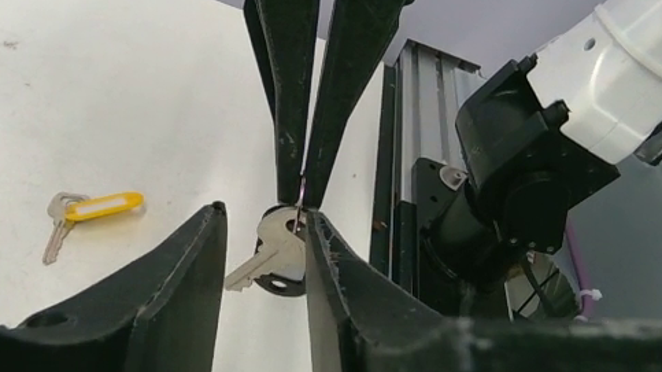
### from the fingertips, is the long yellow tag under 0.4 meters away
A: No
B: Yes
B: Yes

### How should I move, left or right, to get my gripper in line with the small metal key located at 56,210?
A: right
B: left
B: left

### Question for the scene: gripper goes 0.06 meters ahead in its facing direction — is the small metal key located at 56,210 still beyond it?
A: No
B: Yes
B: Yes

